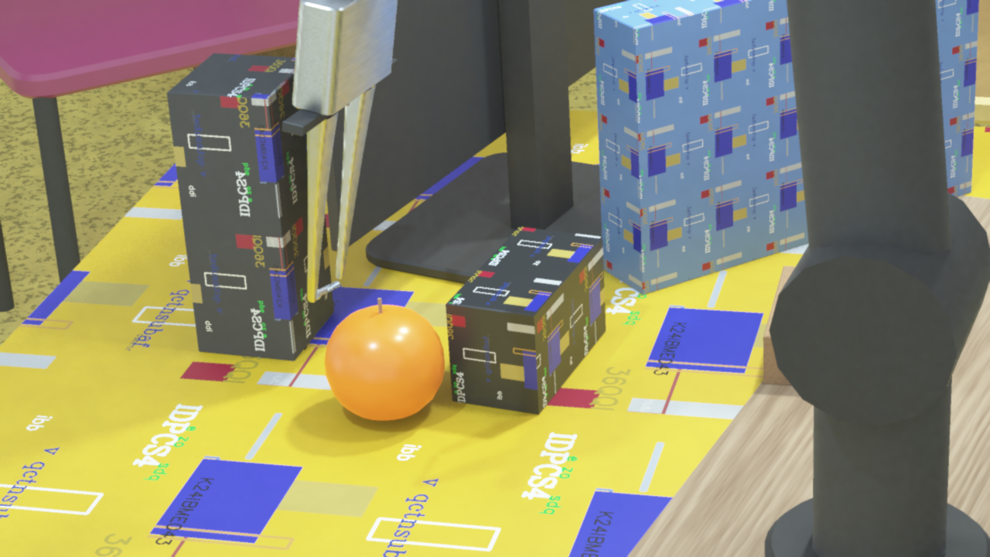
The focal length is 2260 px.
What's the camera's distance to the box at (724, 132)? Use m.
1.60 meters.
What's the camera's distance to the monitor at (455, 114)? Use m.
1.61 meters.
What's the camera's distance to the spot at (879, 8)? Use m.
1.08 meters.
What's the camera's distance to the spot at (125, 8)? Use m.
2.80 meters.
